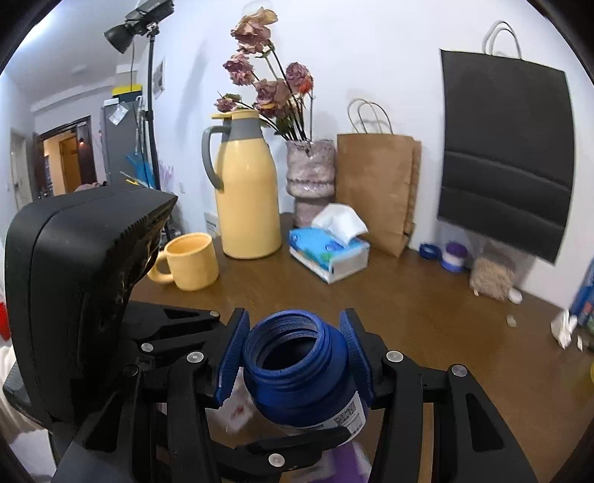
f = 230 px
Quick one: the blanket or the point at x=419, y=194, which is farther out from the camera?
I can't find the blanket in this picture.
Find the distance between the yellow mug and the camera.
36.9 cm.
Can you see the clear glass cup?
No.
